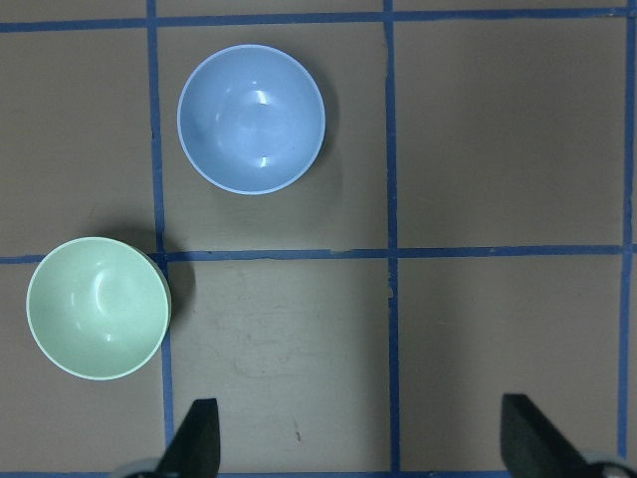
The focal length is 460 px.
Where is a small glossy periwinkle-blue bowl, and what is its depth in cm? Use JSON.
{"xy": [251, 112], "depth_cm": 46.1}
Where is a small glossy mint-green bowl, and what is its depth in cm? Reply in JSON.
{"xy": [98, 296], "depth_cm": 48.1}
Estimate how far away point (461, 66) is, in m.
0.47
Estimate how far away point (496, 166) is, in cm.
47.4
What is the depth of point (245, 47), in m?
0.41
